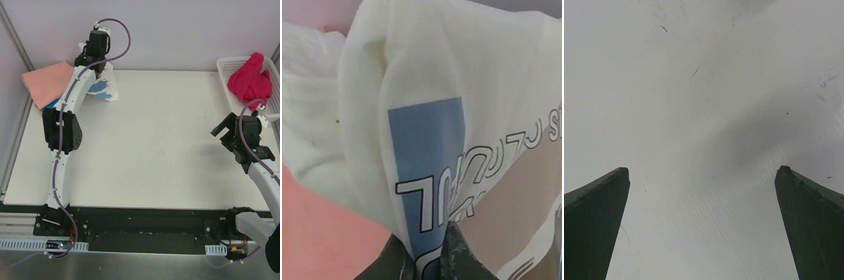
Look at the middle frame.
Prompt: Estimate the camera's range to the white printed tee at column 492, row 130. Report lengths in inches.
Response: Around 5.7 inches.

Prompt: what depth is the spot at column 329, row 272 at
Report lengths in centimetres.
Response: Around 31.5 centimetres.

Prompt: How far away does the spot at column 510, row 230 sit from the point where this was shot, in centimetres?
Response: Around 16.0 centimetres.

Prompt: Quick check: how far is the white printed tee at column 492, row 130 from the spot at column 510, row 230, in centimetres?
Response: Around 3.9 centimetres.

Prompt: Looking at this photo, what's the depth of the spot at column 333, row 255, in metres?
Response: Around 0.317 metres.

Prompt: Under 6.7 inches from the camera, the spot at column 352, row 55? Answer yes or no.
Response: Yes.

